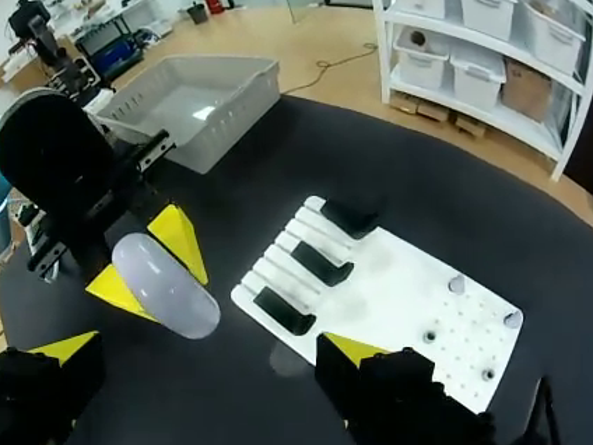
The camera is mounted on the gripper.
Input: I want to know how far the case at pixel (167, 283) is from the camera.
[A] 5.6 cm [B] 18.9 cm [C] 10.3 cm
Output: [C]
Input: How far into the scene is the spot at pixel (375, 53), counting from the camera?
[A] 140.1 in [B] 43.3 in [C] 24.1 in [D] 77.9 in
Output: [D]
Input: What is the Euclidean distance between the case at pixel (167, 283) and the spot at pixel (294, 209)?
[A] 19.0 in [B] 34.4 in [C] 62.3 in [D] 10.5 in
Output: [D]
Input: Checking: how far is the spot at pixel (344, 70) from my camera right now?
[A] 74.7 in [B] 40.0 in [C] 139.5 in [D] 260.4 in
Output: [A]
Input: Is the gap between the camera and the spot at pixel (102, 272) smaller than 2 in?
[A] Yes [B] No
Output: [B]
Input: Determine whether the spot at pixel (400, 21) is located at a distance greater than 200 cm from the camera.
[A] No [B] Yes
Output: [A]
